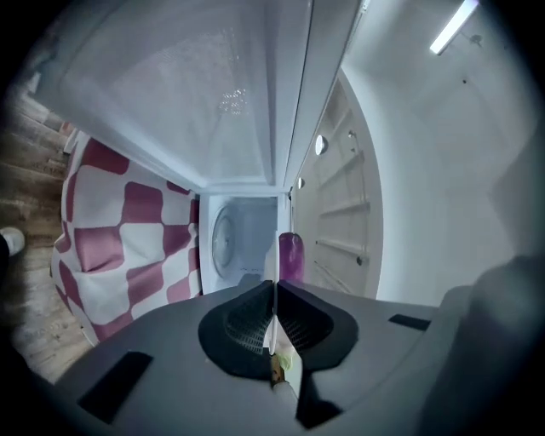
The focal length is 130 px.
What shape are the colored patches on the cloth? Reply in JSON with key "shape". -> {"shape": "square"}
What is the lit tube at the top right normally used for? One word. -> Lighting
What's the distance from my viewpoint to the spot at (227, 233)? -> 43.8cm.
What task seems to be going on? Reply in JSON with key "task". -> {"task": "holding a thin object in the gripper"}
Find the depth of the spot at (278, 184). -> 24.9cm.
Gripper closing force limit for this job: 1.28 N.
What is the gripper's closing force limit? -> The gripper's closing force limit is 1.28 N.
